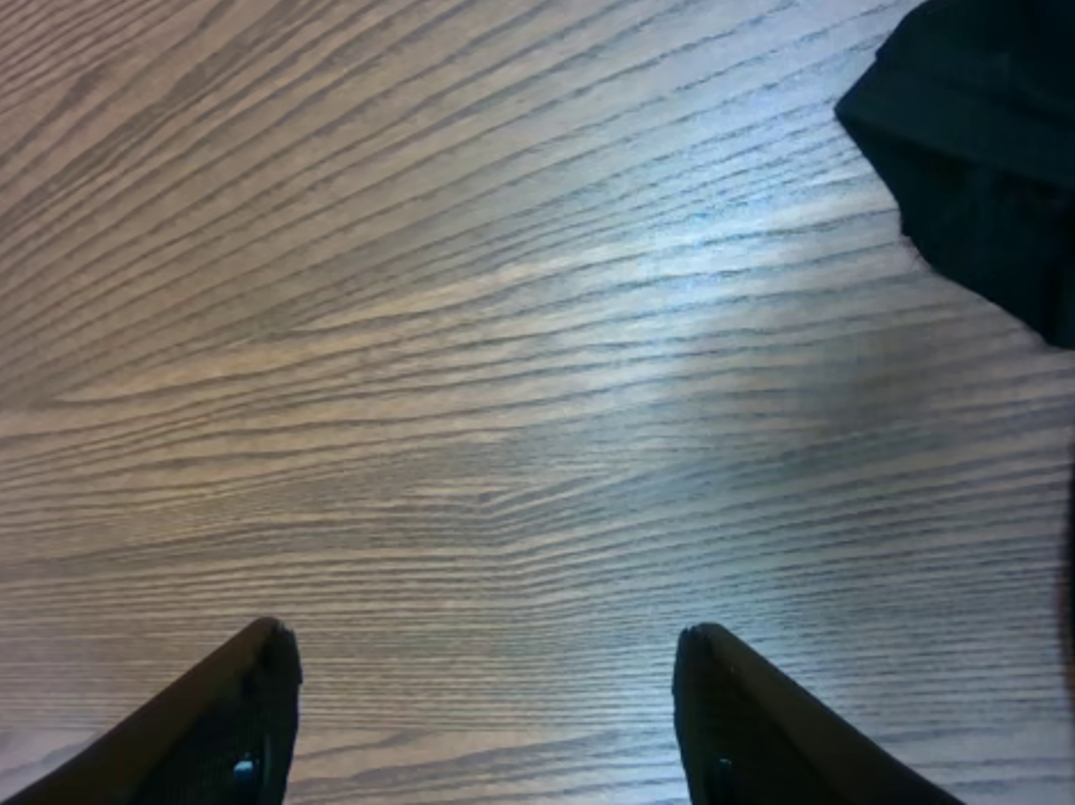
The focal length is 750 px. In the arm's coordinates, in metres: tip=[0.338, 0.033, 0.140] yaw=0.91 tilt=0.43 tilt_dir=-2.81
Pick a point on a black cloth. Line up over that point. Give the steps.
Black cloth: pixel (1032, 113)
Going straight down, the gripper lands at: (658, 412)
Gap right in the picture ≈ 0.082 m
Gap up in the picture ≈ 0.082 m
Picture right, in the arm's axes = (cos(yaw), sin(yaw)) = (cos(0.91), sin(0.91)) = (0.614, 0.790)
Picture up, in the arm's axes = (-sin(yaw), cos(yaw)) = (-0.790, 0.614)
Move = gap right · picture right + gap up · picture up = 0.082 · (0.614, 0.790) + 0.082 · (-0.790, 0.614) = (-0.014, 0.115) m
New position = tip + move = (0.338, 0.033) + (-0.014, 0.115) = (0.324, 0.148) m
Length of the move = √((-0.014)² + 0.115²) = 0.116 m
Lined up already (within 0.02 m)? 0.116 ≥ 0.02, so no
